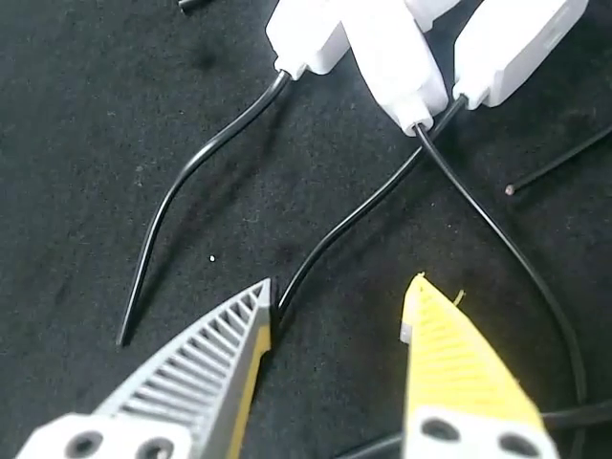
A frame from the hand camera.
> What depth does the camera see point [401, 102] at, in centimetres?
About 14.3 cm
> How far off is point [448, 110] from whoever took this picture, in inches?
About 5.8 in
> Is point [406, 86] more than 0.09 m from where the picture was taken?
Yes
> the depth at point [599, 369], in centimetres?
About 12.8 cm
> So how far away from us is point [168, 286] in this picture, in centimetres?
About 17.6 cm
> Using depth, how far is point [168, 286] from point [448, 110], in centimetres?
About 12.5 cm
